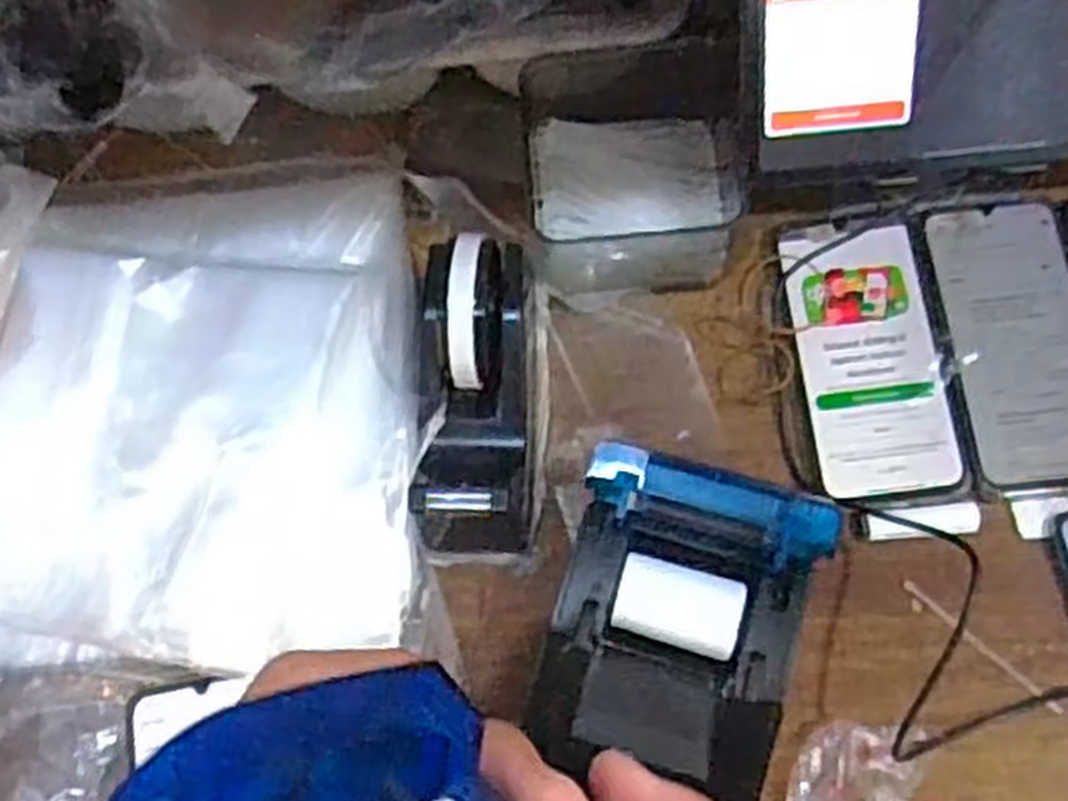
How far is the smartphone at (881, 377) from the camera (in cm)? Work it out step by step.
Opposite edges: (830, 224), (883, 497)
Actual span parallel to the image plane ≈ 15.5 cm
Apparent span = √((883 − 830)² + (497 − 224)²) = 278 px
Focal length ≈ 1070 px
Distance = focal length × actual span ÷ apparent span = 1070 × 15.5 ÷ 278 = 59.7 cm
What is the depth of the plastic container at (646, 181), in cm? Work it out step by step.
Opposite edges: (636, 47), (635, 290)
Actual span parallel to the image plane ≈ 13.7 cm
Apparent span = √((636 − 635)² + (290 − 47)²) = 243 px
Distance = focal length × actual span ÷ apparent span = 1070 × 13.7 ÷ 243 = 60.3 cm
